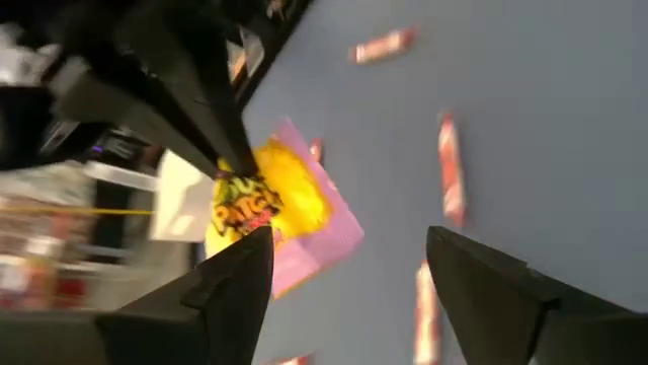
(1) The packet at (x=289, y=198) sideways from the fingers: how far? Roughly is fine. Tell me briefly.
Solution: 26mm left, approximately.
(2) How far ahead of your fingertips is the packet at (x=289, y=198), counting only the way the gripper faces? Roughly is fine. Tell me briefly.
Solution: 34mm more.
